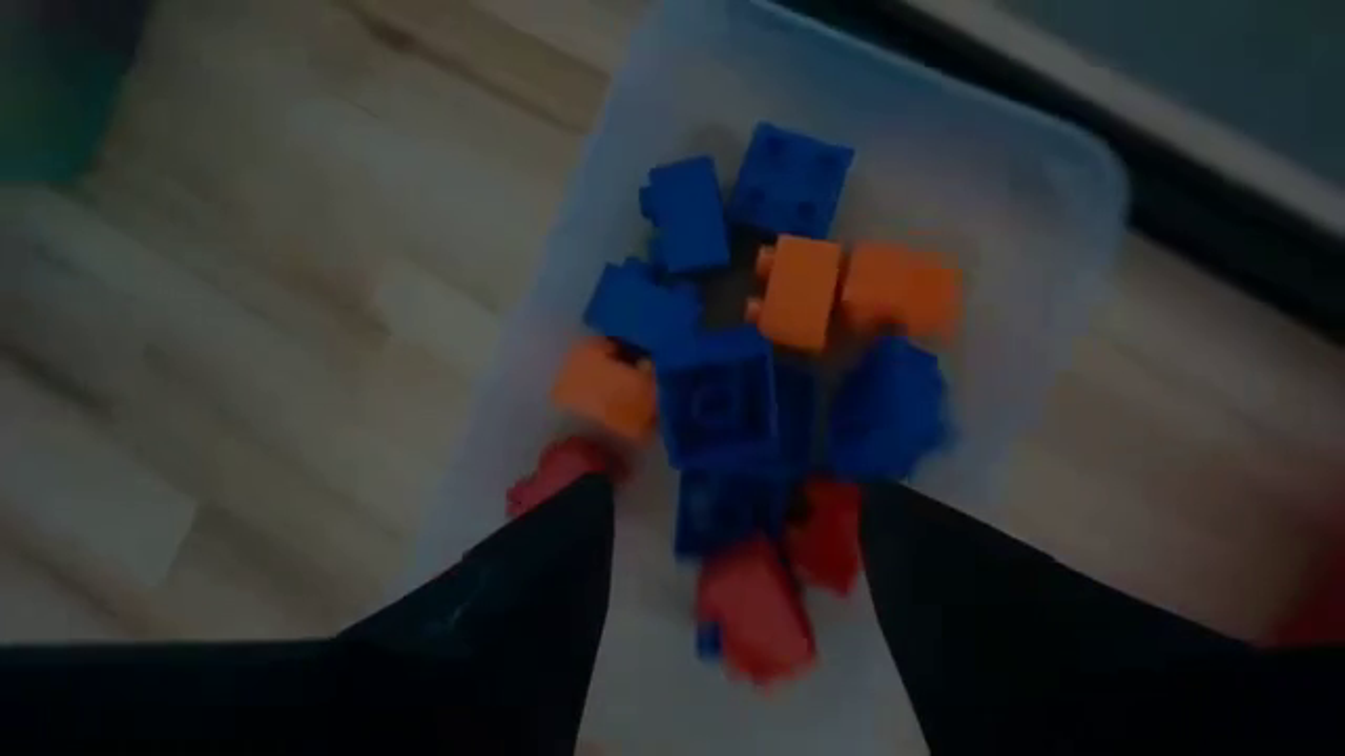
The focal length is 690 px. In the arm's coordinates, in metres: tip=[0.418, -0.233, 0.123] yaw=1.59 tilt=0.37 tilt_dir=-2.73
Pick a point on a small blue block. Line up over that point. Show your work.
Small blue block: at (795, 166)
Spot straight below the gripper: (761, 446)
Gap right in the picture ~ 0.010 m
Gap up in the picture ~ 0.083 m
Picture right, in the arm's axes = (cos(yaw), sin(yaw)) = (cos(1.59), sin(1.59)) = (-0.019, 1.000)
Picture up, in the arm's axes = (-sin(yaw), cos(yaw)) = (-1.000, -0.019)
Move = gap right * picture right + gap up * picture up = 0.010 * (-0.019, 1.000) + 0.083 * (-1.000, -0.019) = (-0.083, 0.008) m
New position = tip + move = (0.418, -0.233) + (-0.083, 0.008) = (0.335, -0.225) m
Length of the move = sqrt((-0.083)**2 + 0.008**2) = 0.083 m
Lined up before the move (within 0.02 m)? 0.083 >= 0.02, so no
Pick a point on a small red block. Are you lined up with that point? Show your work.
Small red block: at (824, 536)
Spot straight below the gripper: (761, 446)
Gap right in the picture ~ 0.018 m
Gap up in the picture ~ -0.026 m
Picture right, in the arm's axes = (cos(yaw), sin(yaw)) = (cos(1.59), sin(1.59)) = (-0.019, 1.000)
Picture up, in the arm's axes = (-sin(yaw), cos(yaw)) = (-1.000, -0.019)
Move = gap right * picture right + gap up * picture up = 0.018 * (-0.019, 1.000) + (-0.026) * (-1.000, -0.019) = (0.026, 0.018) m
New position = tip + move = (0.418, -0.233) + (0.026, 0.018) = (0.444, -0.215) m
Length of the move = sqrt(0.026**2 + 0.018**2) = 0.032 m
Lined up (within 0.02 m)? 0.032 >= 0.02, so no
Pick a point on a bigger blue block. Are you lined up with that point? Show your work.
Bigger blue block: at (711, 368)
Spot straight below the gripper: (761, 446)
Gap right in the picture ~ -0.014 m
Gap up in the picture ~ 0.021 m
Picture right, in the arm's axes = (cos(yaw), sin(yaw)) = (cos(1.59), sin(1.59)) = (-0.019, 1.000)
Picture up, in the arm's axes = (-sin(yaw), cos(yaw)) = (-1.000, -0.019)
Move = gap right * picture right + gap up * picture up = -0.014 * (-0.019, 1.000) + 0.021 * (-1.000, -0.019) = (-0.021, -0.014) m
New position = tip + move = (0.418, -0.233) + (-0.021, -0.014) = (0.397, -0.247) m
Length of the move = sqrt((-0.021)**2 + (-0.014)**2) = 0.025 m
Lined up (within 0.02 m)? 0.025 >= 0.02, so no
